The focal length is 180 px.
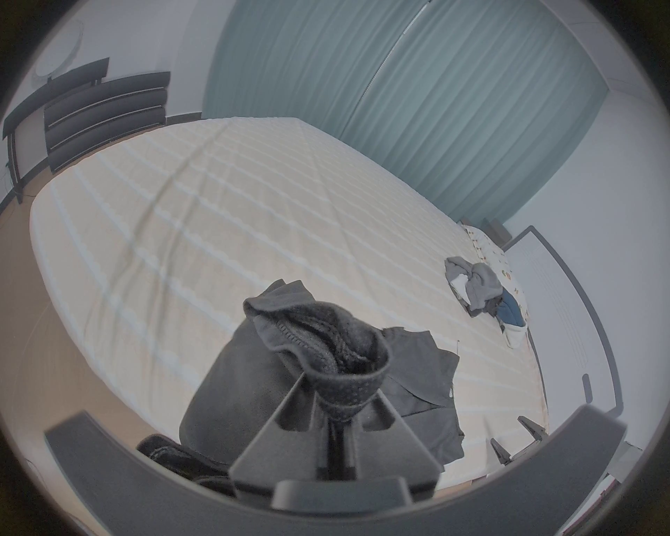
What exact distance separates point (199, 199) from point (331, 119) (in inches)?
57.65

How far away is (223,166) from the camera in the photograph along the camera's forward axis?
36.9 centimetres

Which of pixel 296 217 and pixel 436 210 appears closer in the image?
pixel 296 217

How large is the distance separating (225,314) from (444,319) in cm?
47.3

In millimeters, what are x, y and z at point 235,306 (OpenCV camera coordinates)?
(-129, 49, 215)

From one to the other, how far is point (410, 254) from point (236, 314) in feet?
1.564

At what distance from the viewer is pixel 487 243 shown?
3.253ft

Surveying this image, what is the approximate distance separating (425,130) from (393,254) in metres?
1.316

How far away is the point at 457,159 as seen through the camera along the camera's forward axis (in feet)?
3.755

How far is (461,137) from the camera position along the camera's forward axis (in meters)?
1.022

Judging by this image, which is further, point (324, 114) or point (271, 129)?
point (324, 114)

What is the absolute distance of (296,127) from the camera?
2.831 feet

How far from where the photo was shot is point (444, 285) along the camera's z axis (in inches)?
19.93

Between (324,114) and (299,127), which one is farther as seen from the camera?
(324,114)

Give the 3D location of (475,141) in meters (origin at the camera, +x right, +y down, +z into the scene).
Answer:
(1.105, -0.995, 0.993)

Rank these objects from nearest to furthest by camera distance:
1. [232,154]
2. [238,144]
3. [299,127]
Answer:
[232,154]
[238,144]
[299,127]

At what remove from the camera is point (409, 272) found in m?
0.457

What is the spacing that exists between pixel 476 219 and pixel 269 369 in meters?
2.041

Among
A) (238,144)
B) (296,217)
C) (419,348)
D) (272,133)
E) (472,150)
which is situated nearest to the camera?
(419,348)

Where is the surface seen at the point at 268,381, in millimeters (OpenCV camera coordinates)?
(-62, 107, 148)

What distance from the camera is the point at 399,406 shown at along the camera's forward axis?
222 mm

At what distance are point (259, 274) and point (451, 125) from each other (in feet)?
5.437

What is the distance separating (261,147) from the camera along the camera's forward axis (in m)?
0.518
